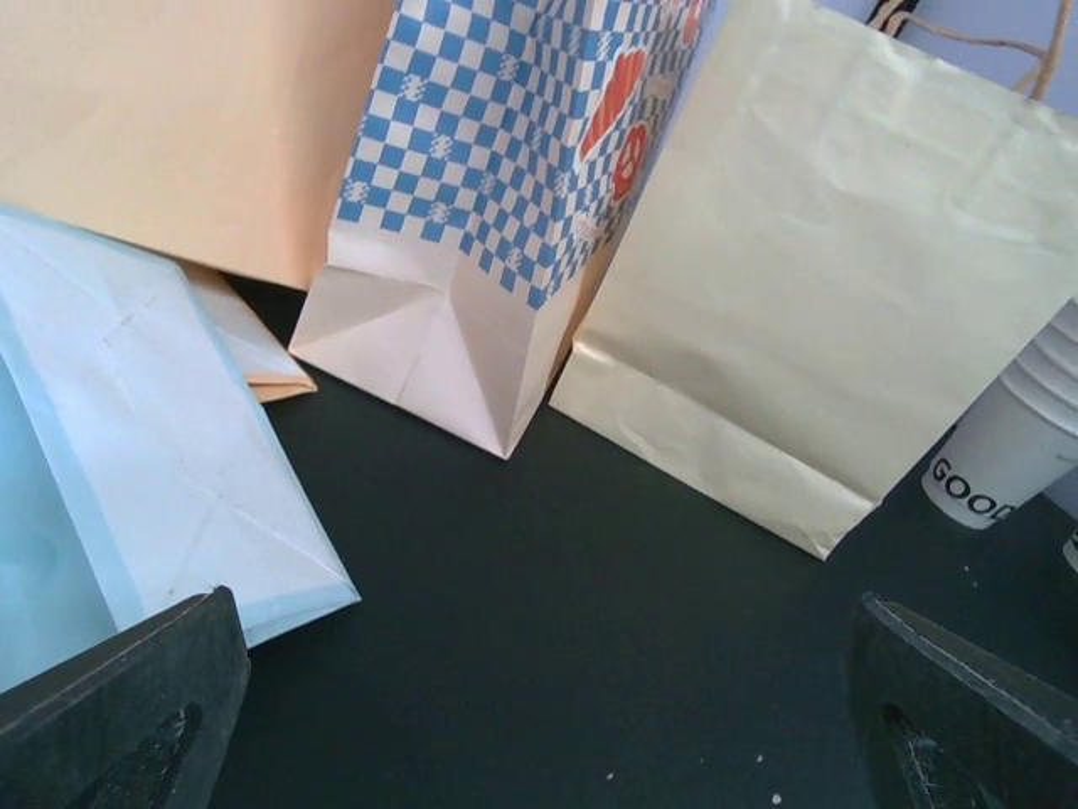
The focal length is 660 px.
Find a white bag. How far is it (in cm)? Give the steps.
Location: (851, 240)
Opposite edges: (735, 508), (942, 63)
Apparent size = sqrt((942 - 735)^2 + (508 - 63)^2) = 491 px
Actual size ≈ 26.4 cm
Distance = focal length * actual size / apparent size = 660 * 26.4 / 491 = 35.5 cm
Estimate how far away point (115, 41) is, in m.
0.282
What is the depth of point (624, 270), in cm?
38.6
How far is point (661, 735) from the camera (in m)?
0.294
